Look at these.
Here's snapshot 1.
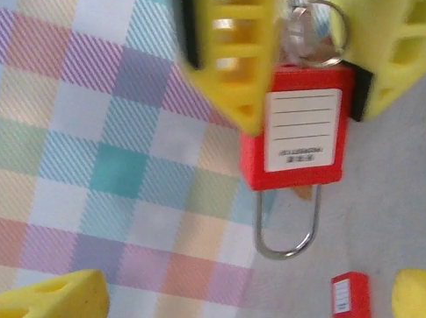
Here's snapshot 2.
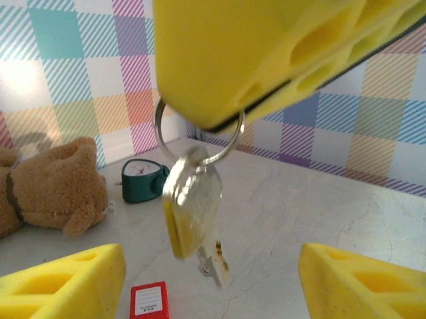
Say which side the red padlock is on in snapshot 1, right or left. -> Right.
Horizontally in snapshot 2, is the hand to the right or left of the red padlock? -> Right.
